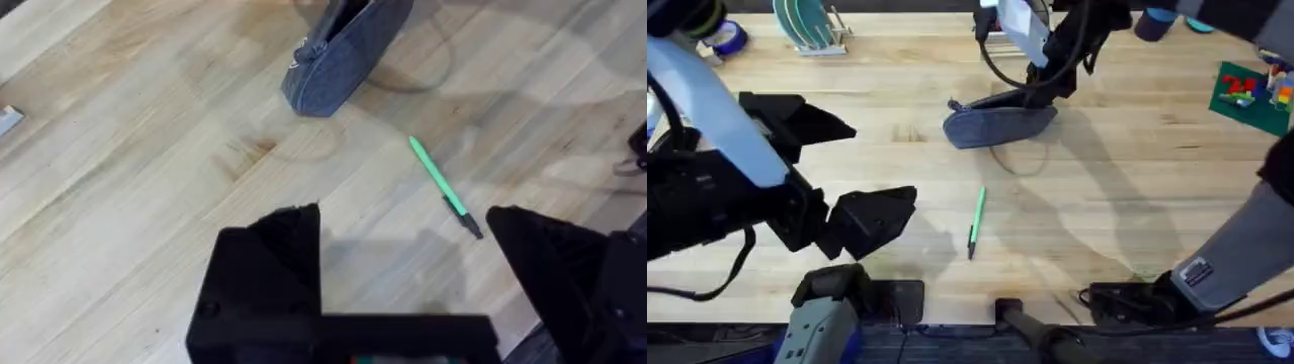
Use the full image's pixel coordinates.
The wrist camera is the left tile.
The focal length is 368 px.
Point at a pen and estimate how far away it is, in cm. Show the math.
Location: (443, 187)
Edges: (409, 137), (479, 238)
Apparent size = √((479 − 409)² + (238 − 137)²) = 123 px
Physical size ≈ 14.4 cm
Distance = focal length × physical size ÷ apparent size = 368 × 14.4 ÷ 123 = 43.1 cm
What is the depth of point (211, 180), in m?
0.458
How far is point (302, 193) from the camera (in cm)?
45.1
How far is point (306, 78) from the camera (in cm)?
39.9
